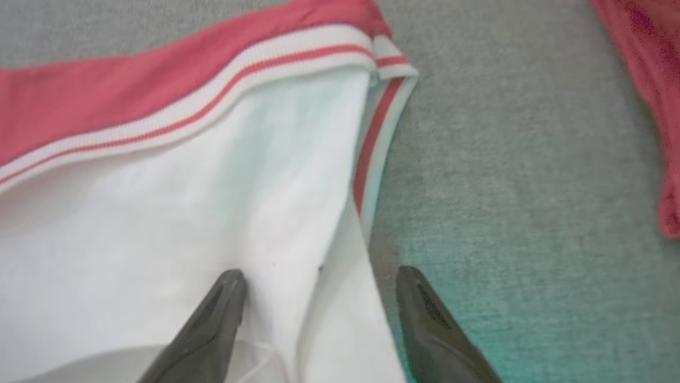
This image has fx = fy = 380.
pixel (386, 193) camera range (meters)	0.12
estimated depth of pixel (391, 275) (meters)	0.11
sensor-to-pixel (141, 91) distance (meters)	0.12
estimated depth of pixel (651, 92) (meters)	0.12
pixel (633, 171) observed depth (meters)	0.12
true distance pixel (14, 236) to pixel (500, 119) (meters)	0.15
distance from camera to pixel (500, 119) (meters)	0.13
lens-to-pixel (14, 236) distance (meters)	0.10
